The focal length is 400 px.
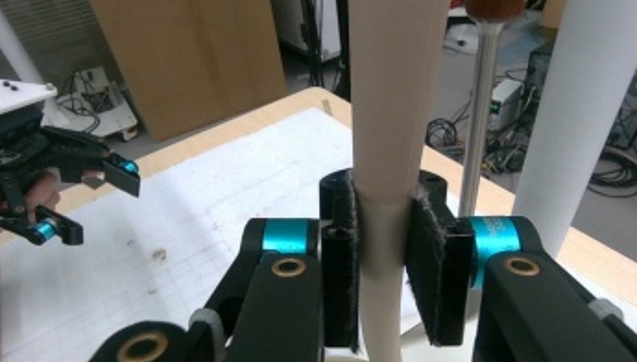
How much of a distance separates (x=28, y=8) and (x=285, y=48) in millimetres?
1357

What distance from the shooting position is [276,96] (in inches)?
87.34

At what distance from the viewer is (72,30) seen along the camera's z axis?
225.5cm

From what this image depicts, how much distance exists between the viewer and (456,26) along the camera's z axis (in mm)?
2641

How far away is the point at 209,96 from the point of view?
6.655 ft

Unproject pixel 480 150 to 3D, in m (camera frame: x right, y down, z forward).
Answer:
(0.063, -0.012, 0.152)

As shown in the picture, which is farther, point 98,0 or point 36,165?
point 98,0

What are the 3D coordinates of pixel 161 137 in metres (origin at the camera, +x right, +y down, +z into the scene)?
(-0.765, -0.212, 2.007)

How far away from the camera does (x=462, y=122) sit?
183.2cm

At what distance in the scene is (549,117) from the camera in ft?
0.358

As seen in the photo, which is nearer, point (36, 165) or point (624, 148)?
point (36, 165)

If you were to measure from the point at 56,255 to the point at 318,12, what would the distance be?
1303 mm

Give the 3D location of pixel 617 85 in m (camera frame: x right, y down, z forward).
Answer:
(0.075, -0.024, 0.096)

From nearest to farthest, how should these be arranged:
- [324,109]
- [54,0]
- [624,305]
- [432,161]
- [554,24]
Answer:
[624,305] < [432,161] < [324,109] < [54,0] < [554,24]

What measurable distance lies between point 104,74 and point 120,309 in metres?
2.103

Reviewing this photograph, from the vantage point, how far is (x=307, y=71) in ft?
7.942

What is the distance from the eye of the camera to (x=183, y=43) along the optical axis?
1.844 m

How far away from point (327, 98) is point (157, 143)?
4.780 feet

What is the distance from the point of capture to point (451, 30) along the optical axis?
262.7cm

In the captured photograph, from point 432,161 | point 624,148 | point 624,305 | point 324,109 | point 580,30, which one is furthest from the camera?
point 624,148

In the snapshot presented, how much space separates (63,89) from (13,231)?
2417 millimetres

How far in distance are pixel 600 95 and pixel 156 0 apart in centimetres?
191.5

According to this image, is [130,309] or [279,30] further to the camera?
[279,30]
